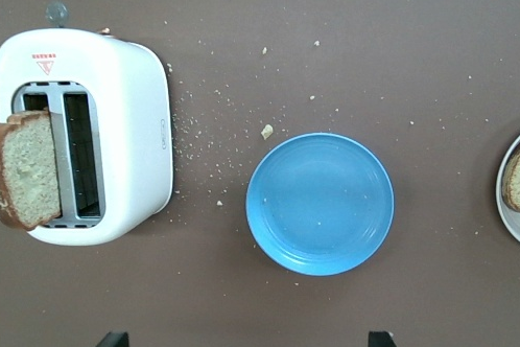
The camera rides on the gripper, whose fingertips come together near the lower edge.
what's the forward distance to the toaster near (x=101, y=86) from the fingertips along the gripper's pointing direction
(1) 9.5 inches (2) 14.6 inches
Answer: (1)
How far laterally do the gripper fingers have to travel to be aligned with the slice near (x=18, y=146)?
(1) right: 8.7 inches (2) left: 8.7 inches
Answer: (2)
State the up/down offset of the blue plate near (x=320, y=192) from the gripper's pointing line in the gripper's own frame.
(1) up: 0.8 inches (2) down: 0.8 inches
Answer: (1)
